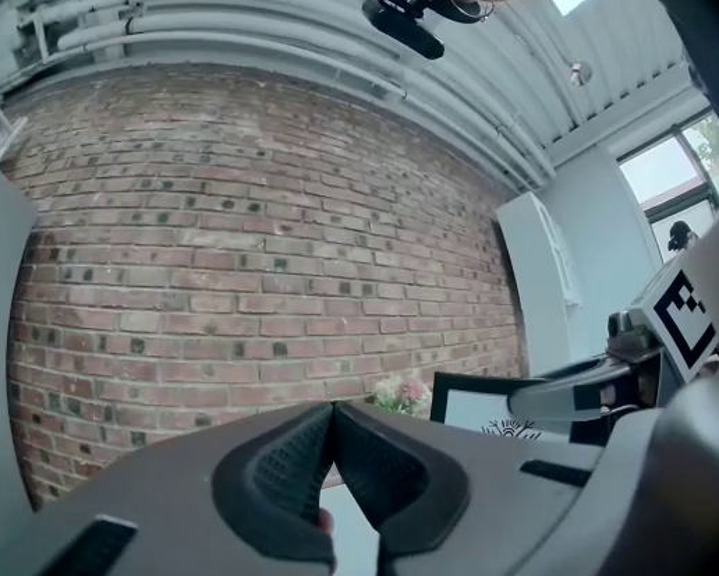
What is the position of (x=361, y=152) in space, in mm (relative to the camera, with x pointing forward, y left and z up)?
(916, -22, 643)

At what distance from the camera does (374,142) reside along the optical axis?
993 mm

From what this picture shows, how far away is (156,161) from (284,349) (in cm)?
77.1

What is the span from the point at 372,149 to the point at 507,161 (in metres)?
1.63

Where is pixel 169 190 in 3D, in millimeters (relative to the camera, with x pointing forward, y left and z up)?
(470, 577, 316)

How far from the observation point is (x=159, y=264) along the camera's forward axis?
0.42 metres

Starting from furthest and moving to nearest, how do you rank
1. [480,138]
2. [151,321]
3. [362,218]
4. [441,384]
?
[480,138] → [362,218] → [151,321] → [441,384]

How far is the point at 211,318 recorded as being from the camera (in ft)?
1.50

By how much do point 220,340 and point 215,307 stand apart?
89mm

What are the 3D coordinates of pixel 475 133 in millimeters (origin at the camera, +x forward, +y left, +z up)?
(1419, -966, 1250)

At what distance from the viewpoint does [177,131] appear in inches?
20.34

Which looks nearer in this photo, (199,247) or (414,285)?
(199,247)

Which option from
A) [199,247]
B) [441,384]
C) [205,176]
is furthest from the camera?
[205,176]

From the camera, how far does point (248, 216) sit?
1.896ft

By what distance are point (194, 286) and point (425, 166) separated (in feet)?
4.28

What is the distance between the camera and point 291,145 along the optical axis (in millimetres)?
736

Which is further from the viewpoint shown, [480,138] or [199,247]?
[480,138]

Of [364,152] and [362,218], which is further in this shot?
[364,152]

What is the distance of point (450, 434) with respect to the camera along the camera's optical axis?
0.06 meters

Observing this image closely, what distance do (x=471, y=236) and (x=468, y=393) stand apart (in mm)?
1207

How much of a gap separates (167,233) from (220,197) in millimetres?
196

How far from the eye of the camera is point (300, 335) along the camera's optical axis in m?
0.56

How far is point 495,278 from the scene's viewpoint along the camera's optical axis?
3.905 ft
